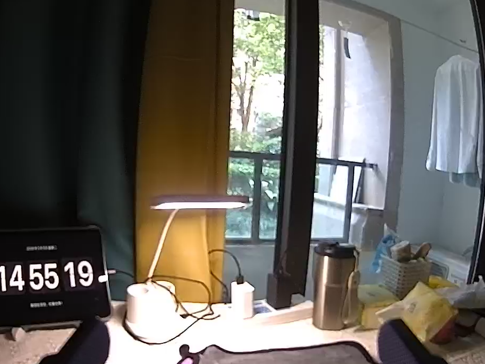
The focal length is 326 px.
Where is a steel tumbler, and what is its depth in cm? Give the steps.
Location: (333, 285)
Edge pixels: (313, 286), (357, 286)
Size in pixels = 357 − 313 = 44 px
Actual size ≈ 8.1 cm
Depth = focal length × actual size ÷ size in pixels = 326 × 8.1 ÷ 44 = 60.0 cm
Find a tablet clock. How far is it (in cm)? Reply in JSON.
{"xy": [46, 278], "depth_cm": 50.9}
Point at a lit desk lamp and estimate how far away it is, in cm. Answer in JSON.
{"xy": [159, 296], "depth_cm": 56.4}
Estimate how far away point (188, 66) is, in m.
0.512
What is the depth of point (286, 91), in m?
0.744
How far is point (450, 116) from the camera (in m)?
1.617
